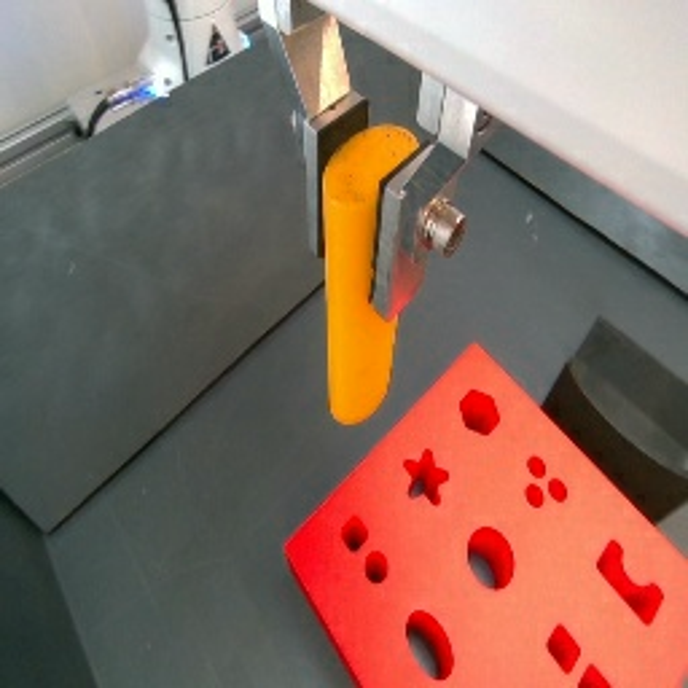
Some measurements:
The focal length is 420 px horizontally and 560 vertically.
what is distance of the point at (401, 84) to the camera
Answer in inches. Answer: 22.3 in
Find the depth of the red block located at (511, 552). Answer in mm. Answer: 321 mm
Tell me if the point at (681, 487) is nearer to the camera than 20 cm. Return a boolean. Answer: false
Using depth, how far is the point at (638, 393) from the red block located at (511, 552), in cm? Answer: 20.3 cm
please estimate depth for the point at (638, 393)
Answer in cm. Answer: 41.0 cm
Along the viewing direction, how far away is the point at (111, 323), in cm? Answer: 39.9 cm
